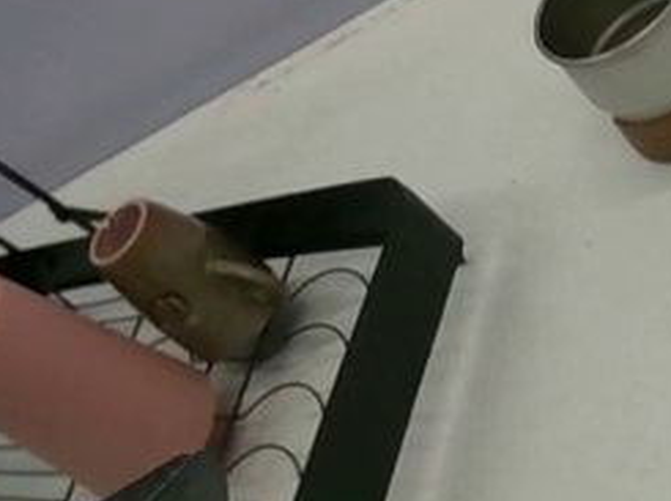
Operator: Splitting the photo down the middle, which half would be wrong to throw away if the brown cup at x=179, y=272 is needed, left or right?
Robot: Left
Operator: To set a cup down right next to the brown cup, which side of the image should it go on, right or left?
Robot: Left
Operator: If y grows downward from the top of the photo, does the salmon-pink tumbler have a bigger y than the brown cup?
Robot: Yes
